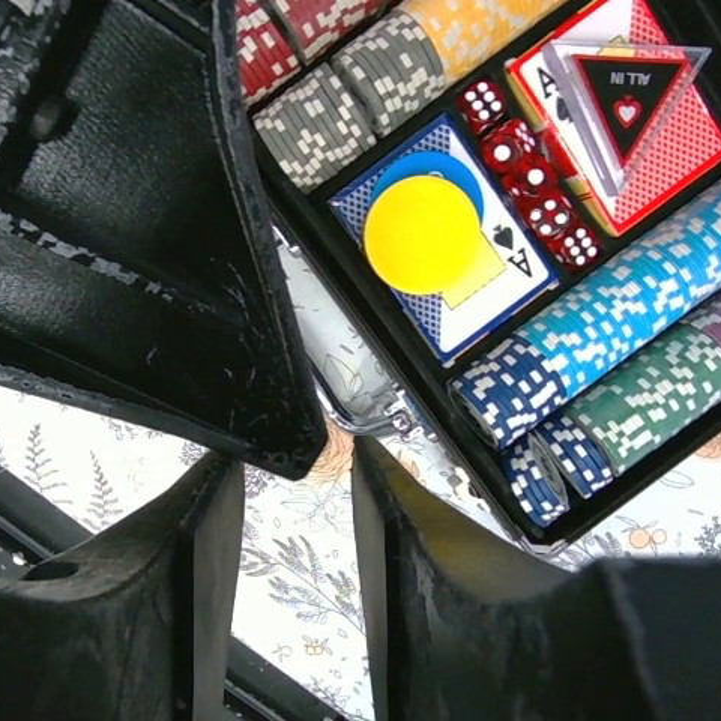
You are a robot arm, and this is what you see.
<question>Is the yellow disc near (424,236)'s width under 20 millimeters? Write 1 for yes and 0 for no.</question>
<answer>0</answer>
